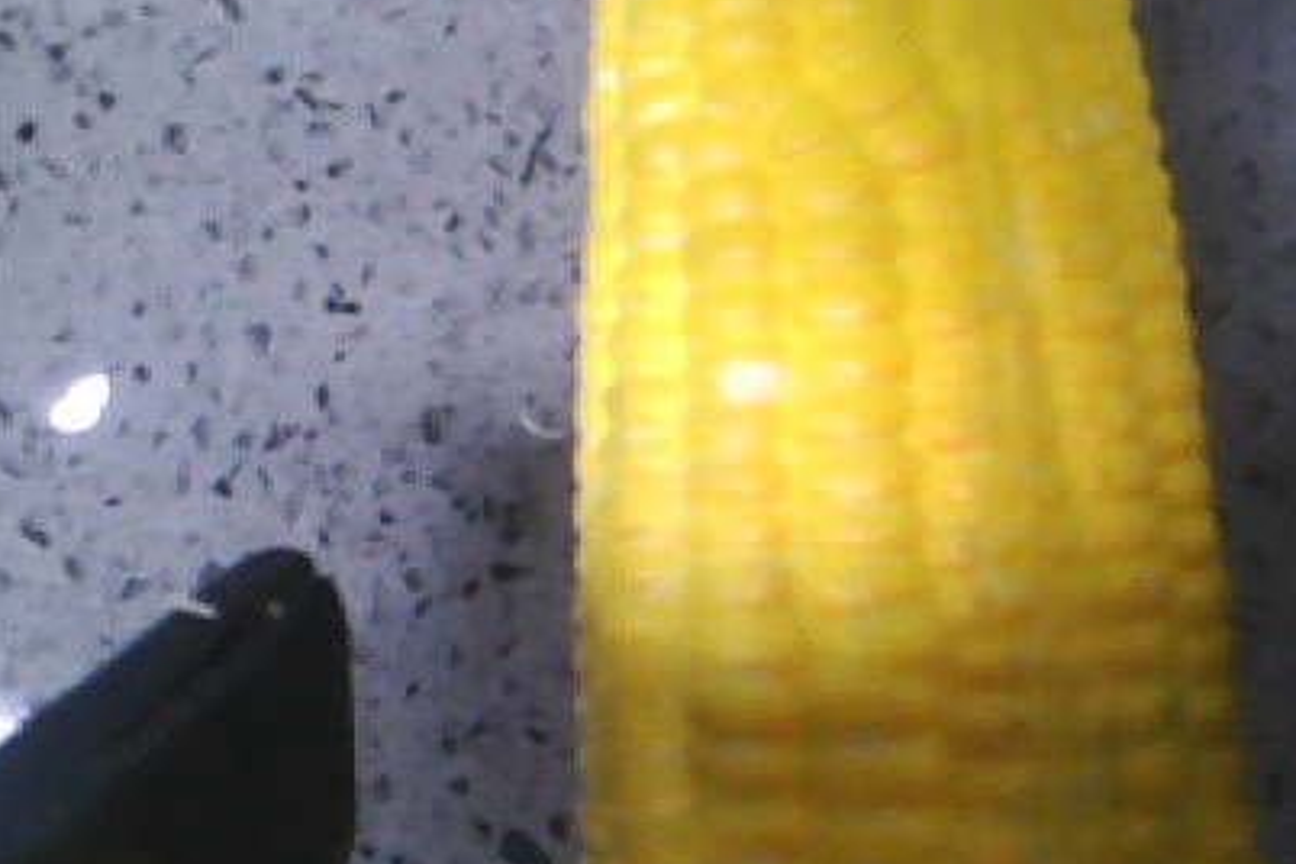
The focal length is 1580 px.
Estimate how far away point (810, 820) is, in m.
0.098
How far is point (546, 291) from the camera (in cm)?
14.8
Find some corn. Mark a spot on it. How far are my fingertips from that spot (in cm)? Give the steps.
Where the fingertips would meet: pixel (875, 656), depth ≈ 11.7 cm
Corn: pixel (913, 707), depth ≈ 9.8 cm
Ahead = object depth - fingertip depth = 9.8 - 11.7 = -1.9 cm
Right of the fingertips ≈ 0.2 cm
Down from the fingertips ≈ -0.2 cm
Straight-line distance = √(ahead² + right² + down²) = √((-1.9)² + 0.2² + (-0.2)²) = 1.9 cm
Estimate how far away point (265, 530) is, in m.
0.145
